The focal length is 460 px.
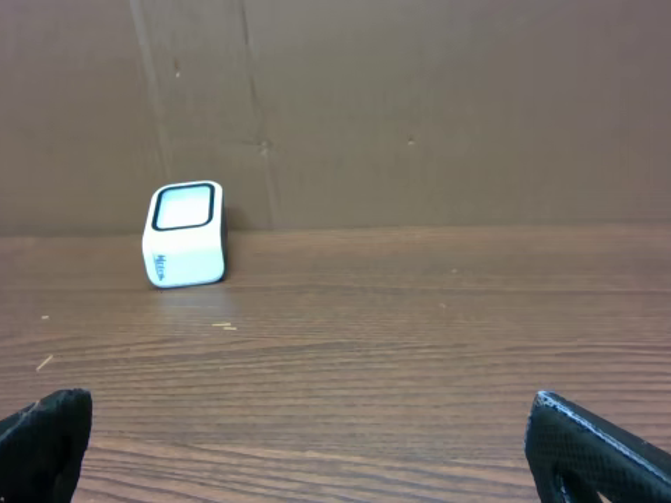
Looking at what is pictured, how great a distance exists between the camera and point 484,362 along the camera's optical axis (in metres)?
0.38

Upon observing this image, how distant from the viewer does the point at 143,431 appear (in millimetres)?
329

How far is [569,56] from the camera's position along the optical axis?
0.53 m

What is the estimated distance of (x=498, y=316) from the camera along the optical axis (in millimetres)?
436

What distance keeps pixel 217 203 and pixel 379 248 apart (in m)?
0.21

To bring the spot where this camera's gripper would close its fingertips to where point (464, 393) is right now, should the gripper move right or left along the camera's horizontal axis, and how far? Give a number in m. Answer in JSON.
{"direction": "right", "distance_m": 0.104}

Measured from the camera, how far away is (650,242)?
1.804 ft

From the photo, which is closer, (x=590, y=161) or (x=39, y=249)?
(x=590, y=161)

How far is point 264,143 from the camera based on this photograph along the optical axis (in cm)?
60.6

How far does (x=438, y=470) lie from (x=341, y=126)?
42.5 centimetres

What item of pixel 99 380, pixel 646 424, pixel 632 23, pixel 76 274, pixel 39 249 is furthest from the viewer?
pixel 39 249

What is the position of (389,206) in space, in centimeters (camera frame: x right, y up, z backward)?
(7.2, 6.2, -62.5)

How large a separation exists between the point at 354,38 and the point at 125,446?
487mm

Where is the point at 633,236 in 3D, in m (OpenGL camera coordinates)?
(0.356, 0.018, -0.564)

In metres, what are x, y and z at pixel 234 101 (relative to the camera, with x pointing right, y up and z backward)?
(-0.134, 0.198, -0.587)

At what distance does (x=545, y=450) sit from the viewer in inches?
3.57

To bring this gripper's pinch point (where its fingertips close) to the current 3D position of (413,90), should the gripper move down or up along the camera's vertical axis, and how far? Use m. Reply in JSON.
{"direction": "up", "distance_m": 0.232}

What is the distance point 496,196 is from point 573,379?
300 millimetres

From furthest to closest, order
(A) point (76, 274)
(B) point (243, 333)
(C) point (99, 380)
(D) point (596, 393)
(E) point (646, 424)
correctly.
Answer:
1. (A) point (76, 274)
2. (B) point (243, 333)
3. (C) point (99, 380)
4. (D) point (596, 393)
5. (E) point (646, 424)

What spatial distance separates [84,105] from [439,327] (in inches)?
21.95

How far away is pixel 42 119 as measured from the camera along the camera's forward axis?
62.6cm

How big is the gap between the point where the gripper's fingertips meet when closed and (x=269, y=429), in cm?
25.4

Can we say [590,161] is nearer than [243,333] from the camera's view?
No

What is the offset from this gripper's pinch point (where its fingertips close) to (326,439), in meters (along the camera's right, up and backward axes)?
(0.000, -0.097, -0.222)

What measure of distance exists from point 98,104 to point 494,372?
1.956ft

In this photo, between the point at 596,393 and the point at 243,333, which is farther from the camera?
the point at 243,333

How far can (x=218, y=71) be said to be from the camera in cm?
57.3
